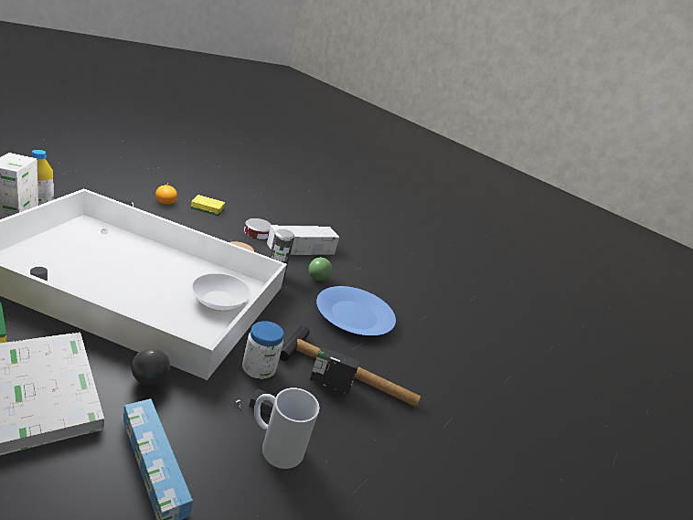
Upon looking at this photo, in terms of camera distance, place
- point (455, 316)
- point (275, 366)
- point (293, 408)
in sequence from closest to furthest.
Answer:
point (293, 408) → point (275, 366) → point (455, 316)

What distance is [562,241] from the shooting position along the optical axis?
7.505ft

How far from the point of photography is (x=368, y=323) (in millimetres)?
1237

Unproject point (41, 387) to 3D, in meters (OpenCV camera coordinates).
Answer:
(-0.499, 0.208, 0.778)

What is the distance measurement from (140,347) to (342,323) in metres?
0.48

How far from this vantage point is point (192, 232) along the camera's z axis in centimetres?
126.7

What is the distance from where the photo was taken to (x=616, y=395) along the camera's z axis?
126.8 cm

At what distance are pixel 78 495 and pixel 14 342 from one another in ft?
1.08

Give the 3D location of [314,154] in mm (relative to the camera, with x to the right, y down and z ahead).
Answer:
(-164, -531, 2435)

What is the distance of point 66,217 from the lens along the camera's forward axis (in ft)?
4.14

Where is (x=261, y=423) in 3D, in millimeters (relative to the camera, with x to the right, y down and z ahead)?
(-147, 284, 830)

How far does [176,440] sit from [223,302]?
408 mm

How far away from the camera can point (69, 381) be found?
0.80m

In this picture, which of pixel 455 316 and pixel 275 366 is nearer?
pixel 275 366

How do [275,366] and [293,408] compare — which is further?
[275,366]

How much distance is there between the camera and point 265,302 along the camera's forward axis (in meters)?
1.17

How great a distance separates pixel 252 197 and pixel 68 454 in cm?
116.2

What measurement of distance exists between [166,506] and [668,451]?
3.613ft

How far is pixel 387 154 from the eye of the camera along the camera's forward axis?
283.4cm

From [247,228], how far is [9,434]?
878 mm

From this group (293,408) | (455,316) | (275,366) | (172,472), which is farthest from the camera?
(455,316)

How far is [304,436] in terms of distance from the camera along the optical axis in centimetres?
77.5
